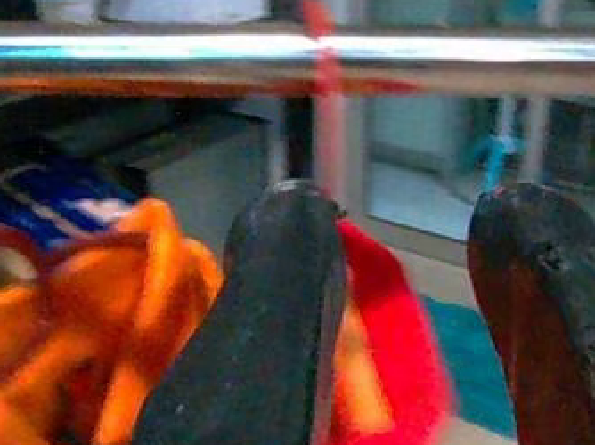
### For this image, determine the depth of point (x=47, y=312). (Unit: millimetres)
Approx. 269 millimetres

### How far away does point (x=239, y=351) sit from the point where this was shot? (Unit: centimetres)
Approx. 6.6 centimetres

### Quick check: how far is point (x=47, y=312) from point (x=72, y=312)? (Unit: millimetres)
Approx. 8 millimetres

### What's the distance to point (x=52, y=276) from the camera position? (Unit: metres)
Approx. 0.268 metres

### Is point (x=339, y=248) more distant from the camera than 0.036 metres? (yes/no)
Yes

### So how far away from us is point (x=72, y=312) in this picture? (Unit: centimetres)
Approx. 27.2 centimetres

